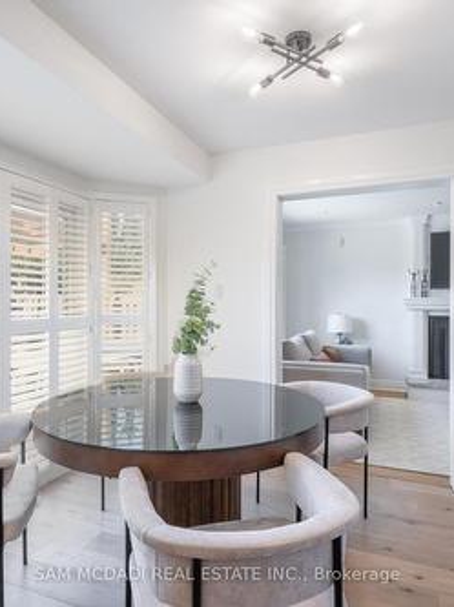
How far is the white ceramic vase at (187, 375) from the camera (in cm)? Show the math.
Edge pixels: (188, 354), (186, 403)
True span ≈ 22.1 cm
Span in pixels = √((188 - 186)² + (403 - 354)²) = 49 px
Focal length ≈ 430 px
Depth = focal length × true span / span in pixels = 430 × 22.1 / 49 = 193.9 cm
